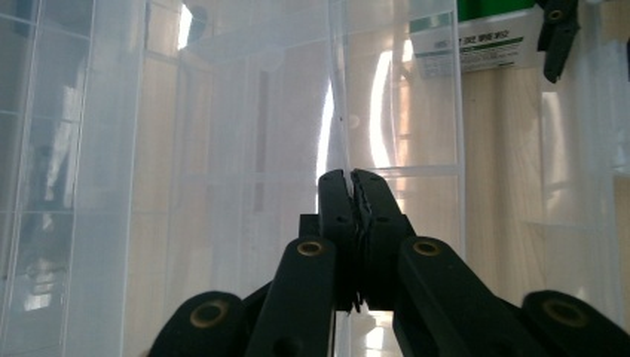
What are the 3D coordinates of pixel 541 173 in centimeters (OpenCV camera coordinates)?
(17.2, -0.4, 24.4)

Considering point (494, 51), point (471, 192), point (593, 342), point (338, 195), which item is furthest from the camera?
point (471, 192)

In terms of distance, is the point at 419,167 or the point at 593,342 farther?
the point at 419,167

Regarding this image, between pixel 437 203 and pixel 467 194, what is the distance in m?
0.02

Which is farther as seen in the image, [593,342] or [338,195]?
[338,195]

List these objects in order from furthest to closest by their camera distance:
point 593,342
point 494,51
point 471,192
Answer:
1. point 471,192
2. point 494,51
3. point 593,342

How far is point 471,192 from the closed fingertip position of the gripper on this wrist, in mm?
192

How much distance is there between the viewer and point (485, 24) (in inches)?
7.90

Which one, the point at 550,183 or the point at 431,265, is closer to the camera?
the point at 431,265

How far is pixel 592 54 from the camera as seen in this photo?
6.27 inches

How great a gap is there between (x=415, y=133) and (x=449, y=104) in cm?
3.6

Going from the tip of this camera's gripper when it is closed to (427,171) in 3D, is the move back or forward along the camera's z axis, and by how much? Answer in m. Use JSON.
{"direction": "forward", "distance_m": 0.163}

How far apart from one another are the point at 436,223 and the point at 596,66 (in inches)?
5.91

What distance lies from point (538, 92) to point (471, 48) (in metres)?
0.07

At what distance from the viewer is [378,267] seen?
8.0cm

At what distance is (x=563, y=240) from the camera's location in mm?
234

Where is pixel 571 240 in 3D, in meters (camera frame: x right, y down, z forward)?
(0.185, 0.045, 0.231)

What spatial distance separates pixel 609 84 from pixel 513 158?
10.2 cm

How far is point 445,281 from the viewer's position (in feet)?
0.20

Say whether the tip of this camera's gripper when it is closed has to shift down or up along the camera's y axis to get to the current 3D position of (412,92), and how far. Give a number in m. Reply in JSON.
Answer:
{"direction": "up", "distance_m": 0.077}

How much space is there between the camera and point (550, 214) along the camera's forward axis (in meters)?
0.24

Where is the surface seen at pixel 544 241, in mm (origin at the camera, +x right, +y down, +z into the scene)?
(171, 48, 239)

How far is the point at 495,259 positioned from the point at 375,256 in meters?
0.22

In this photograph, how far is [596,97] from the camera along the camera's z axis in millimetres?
158

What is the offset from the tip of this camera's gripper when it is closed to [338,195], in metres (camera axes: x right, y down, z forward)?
(-0.003, 0.003, -0.012)

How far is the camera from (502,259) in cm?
25.0

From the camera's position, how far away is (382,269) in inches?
3.16
